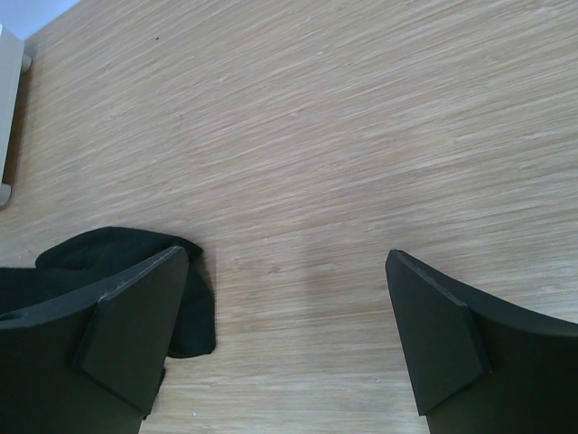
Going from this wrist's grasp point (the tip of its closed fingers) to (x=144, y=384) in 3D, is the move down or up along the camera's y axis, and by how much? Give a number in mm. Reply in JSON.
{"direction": "down", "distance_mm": 34}

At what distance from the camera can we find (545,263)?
7.37 inches

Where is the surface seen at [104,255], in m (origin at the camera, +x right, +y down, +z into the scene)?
(-0.181, 0.038, 0.341)

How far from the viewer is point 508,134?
0.212 m

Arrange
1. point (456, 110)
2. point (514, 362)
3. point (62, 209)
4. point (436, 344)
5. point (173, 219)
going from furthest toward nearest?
point (62, 209) → point (173, 219) → point (456, 110) → point (436, 344) → point (514, 362)

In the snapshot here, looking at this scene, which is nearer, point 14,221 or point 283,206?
point 283,206

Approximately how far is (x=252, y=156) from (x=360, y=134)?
93mm

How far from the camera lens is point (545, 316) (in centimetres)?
8.1

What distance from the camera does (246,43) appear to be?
33.8cm

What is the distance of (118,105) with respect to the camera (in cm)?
41.0

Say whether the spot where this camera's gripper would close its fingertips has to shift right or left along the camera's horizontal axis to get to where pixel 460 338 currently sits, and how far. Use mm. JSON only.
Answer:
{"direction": "right", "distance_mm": 44}

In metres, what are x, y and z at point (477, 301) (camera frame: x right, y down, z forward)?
(0.048, 0.022, 0.090)

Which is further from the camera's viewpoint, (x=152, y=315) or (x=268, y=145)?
(x=268, y=145)

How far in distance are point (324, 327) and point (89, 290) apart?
0.166 m

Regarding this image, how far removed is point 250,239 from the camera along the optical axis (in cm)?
27.7

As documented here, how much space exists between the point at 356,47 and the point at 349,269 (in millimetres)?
175

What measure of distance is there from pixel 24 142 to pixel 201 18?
12.55 inches

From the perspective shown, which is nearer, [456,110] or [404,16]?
[456,110]

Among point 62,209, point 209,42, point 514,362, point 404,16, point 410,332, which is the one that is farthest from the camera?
point 62,209

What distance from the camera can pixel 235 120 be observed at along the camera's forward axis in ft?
1.041

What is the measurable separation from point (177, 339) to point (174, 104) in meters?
0.231

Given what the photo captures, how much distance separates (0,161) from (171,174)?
0.299m

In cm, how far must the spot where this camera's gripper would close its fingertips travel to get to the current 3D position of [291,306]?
10.8

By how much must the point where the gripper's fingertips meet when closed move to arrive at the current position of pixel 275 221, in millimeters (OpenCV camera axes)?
(-8, -14, 121)

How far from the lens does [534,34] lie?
220 millimetres

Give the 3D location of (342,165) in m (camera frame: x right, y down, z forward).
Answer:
(0.038, -0.037, 0.257)

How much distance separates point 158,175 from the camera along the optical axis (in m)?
0.345
